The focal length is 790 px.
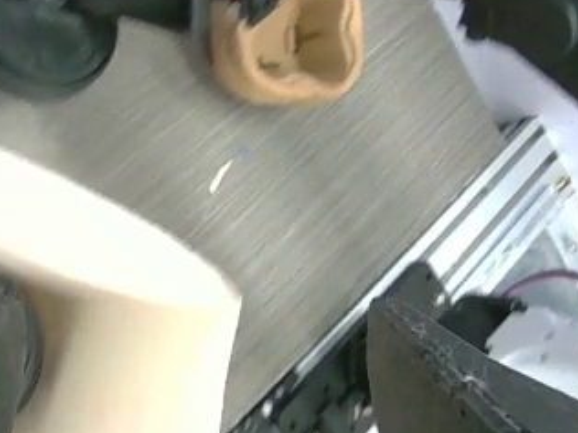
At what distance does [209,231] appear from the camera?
0.58 meters

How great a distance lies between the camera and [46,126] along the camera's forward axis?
19.98 inches

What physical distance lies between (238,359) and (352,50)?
239 mm

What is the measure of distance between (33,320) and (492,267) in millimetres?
477

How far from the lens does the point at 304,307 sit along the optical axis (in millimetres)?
623

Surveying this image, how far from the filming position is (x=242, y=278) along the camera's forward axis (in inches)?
23.26

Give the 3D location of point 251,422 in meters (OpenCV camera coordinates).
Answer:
(-0.029, 0.153, 0.587)

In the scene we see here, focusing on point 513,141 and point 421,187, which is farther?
point 513,141

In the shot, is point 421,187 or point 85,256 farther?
point 421,187

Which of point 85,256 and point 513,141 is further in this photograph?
point 513,141

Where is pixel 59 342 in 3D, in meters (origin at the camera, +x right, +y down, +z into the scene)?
(-0.116, 0.064, 0.389)

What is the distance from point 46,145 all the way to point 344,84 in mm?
211

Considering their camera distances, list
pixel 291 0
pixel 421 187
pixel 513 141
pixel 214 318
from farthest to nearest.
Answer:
1. pixel 513 141
2. pixel 421 187
3. pixel 291 0
4. pixel 214 318

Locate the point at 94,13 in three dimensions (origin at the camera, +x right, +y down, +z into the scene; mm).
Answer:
(-106, -110, 420)

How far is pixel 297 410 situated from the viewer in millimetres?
603

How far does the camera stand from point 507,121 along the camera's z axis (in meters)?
0.83

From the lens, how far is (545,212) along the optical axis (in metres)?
0.80

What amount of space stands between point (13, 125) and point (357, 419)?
0.35 meters

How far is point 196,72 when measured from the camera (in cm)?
57.9

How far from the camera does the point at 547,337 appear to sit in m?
0.50

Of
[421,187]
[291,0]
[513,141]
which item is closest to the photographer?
[291,0]

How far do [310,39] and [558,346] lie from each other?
27.2 centimetres

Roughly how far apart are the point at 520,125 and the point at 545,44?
0.49 meters
